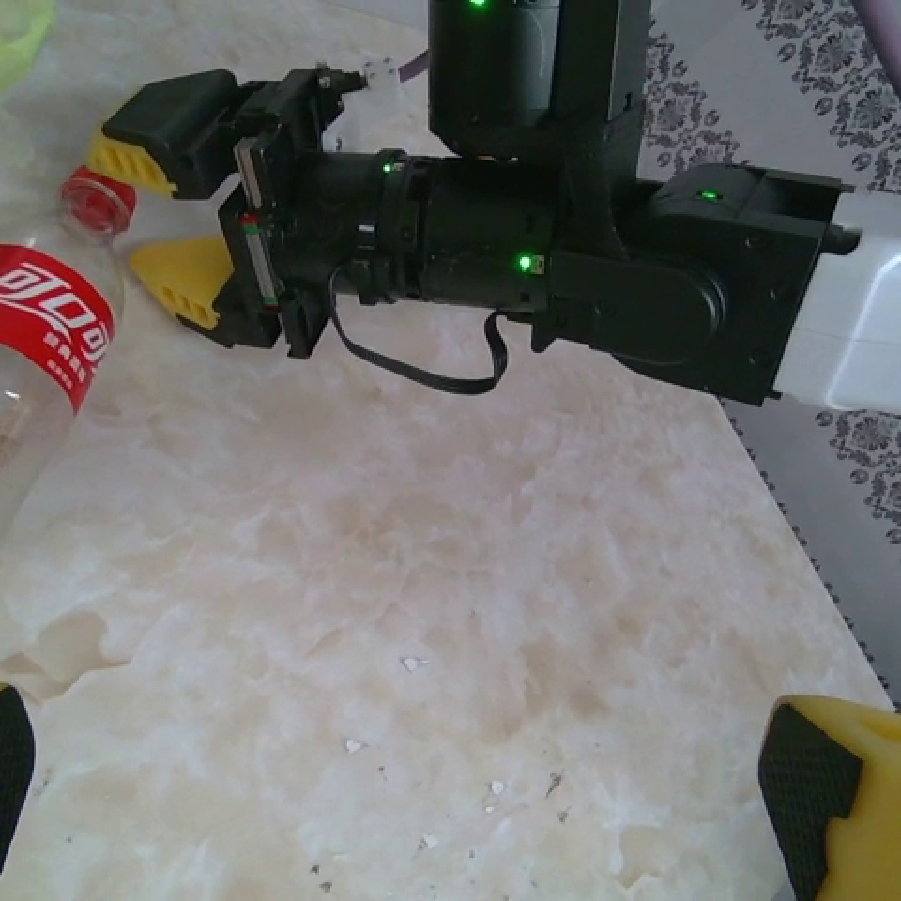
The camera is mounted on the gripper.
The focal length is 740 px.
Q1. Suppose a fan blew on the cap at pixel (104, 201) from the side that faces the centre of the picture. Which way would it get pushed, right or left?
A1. left

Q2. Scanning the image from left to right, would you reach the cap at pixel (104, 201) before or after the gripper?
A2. before

